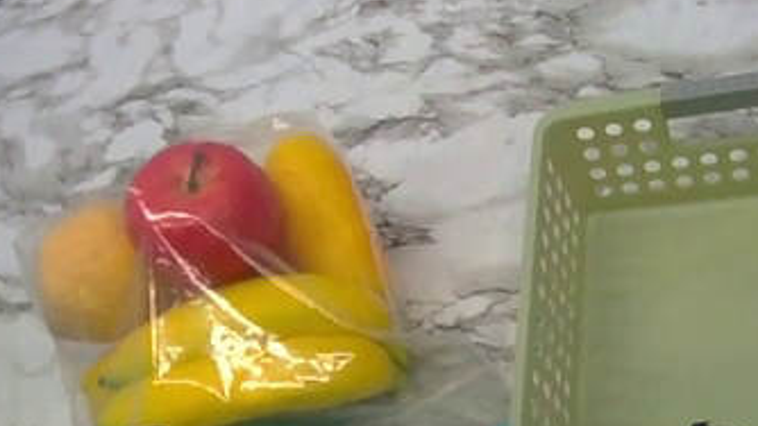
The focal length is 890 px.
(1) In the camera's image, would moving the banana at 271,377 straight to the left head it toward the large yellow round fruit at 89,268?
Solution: yes
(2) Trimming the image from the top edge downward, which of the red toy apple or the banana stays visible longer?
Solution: the banana
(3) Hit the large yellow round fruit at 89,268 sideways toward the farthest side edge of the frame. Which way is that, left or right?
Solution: right
